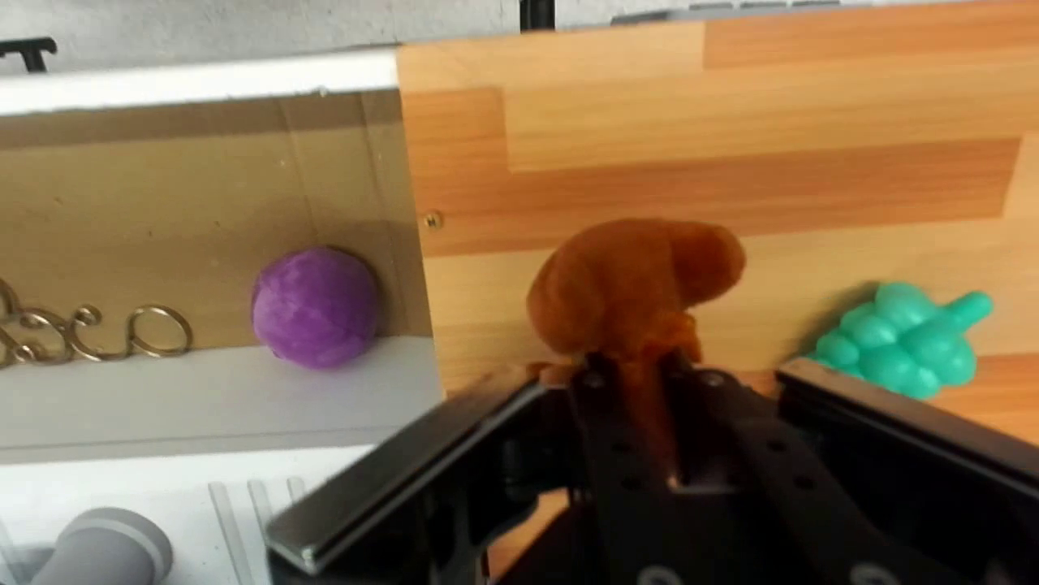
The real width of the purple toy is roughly 68 mm.
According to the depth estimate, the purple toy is 302 mm from the camera.
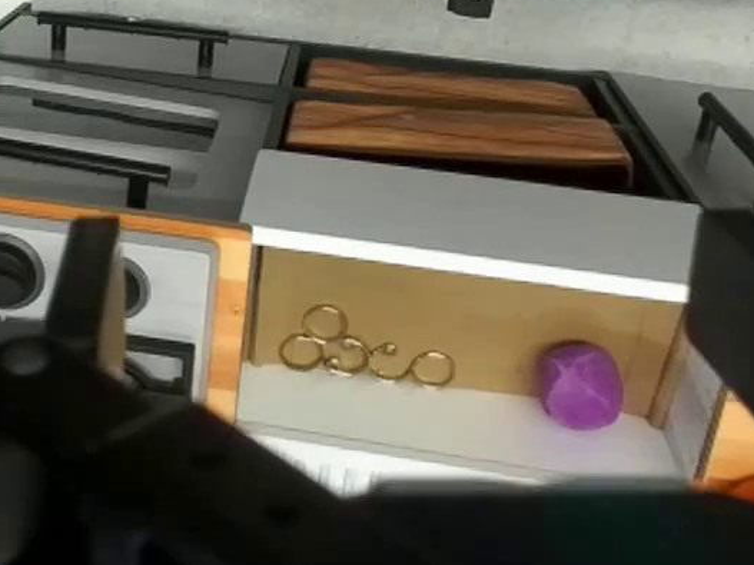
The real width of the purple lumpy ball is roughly 62 mm.
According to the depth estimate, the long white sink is 798 mm from the camera.
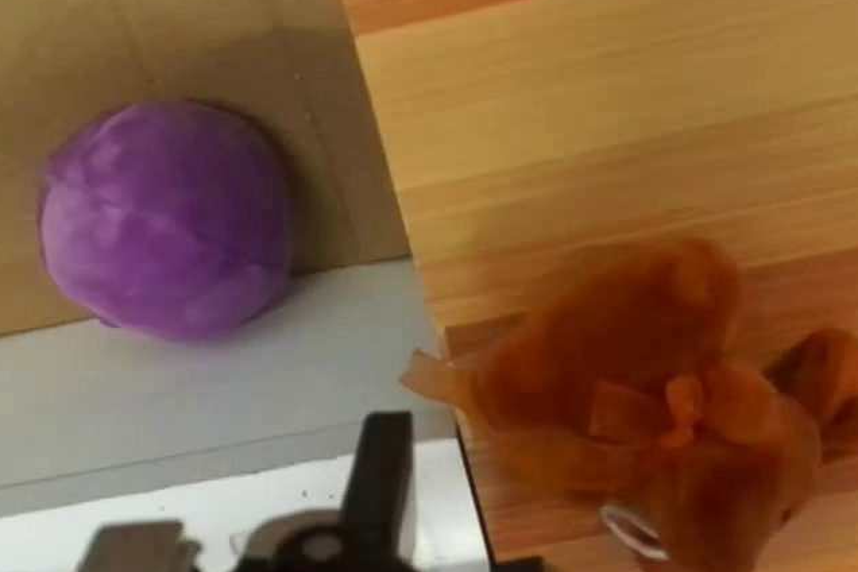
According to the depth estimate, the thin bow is 177 mm from the camera.
